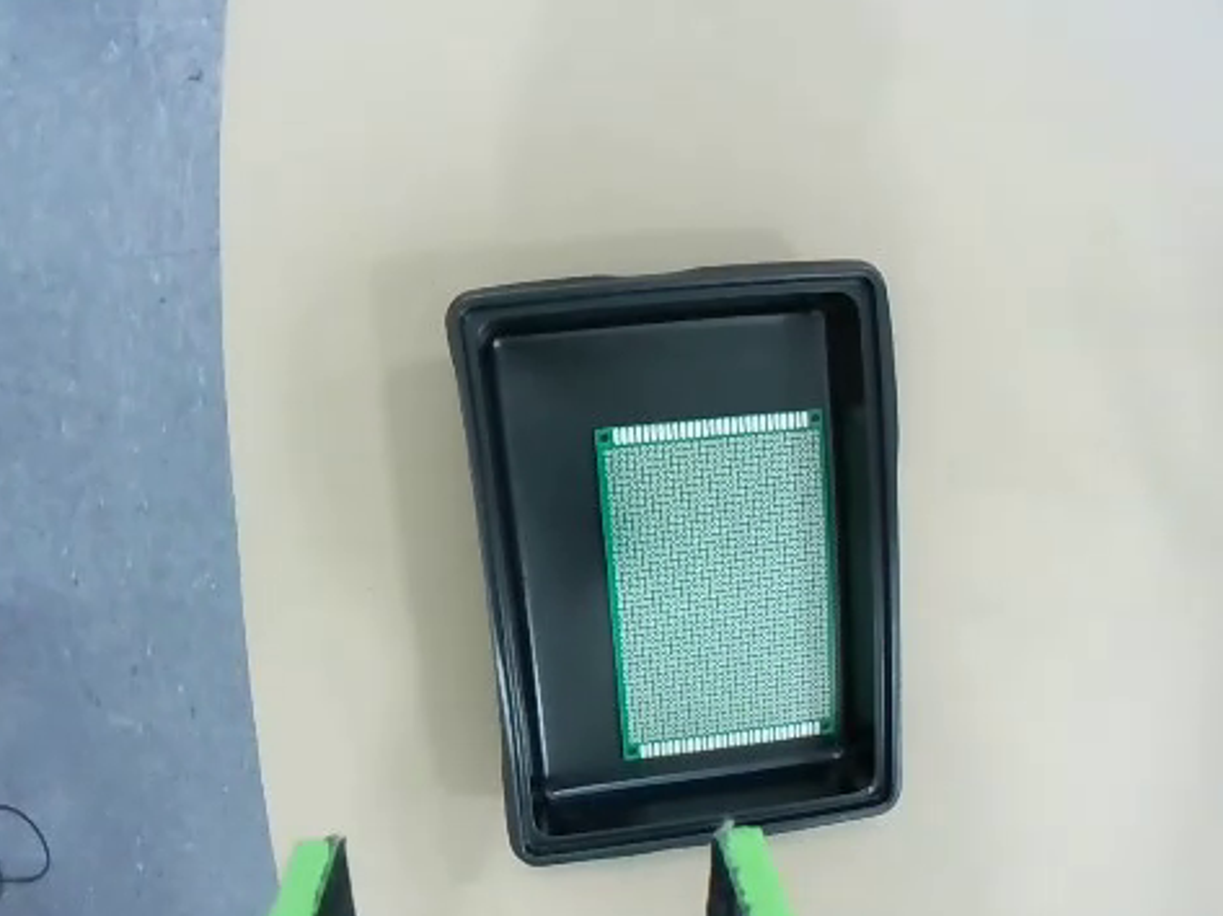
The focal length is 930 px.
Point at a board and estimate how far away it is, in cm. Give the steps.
Position in the image: (717, 591)
Endpoints: (708, 417), (737, 747)
Span in pixels = √((737 - 708)² + (747 - 417)²) = 331 px
Physical span ≈ 12.0 cm
Distance from the camera = focal length · physical span / span in pixels = 930 · 12.0 / 331 = 33.7 cm
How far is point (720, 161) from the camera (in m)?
0.288
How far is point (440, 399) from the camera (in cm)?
30.5
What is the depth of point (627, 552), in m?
0.315
